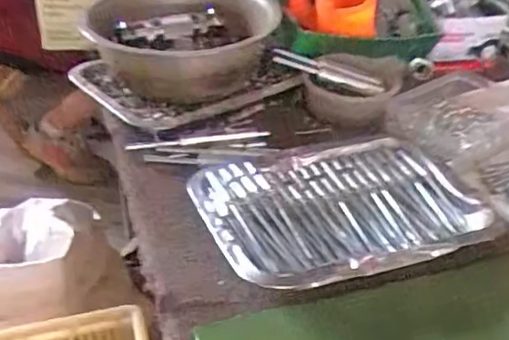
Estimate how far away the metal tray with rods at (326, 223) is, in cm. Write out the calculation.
Edges: (217, 246), (482, 202)
Actual size ≈ 25.5 cm
Apparent size = √((482 - 217)² + (246 - 202)²) = 269 px
Focal length ≈ 560 px
Distance = focal length × actual size / apparent size = 560 × 25.5 / 269 = 53.1 cm
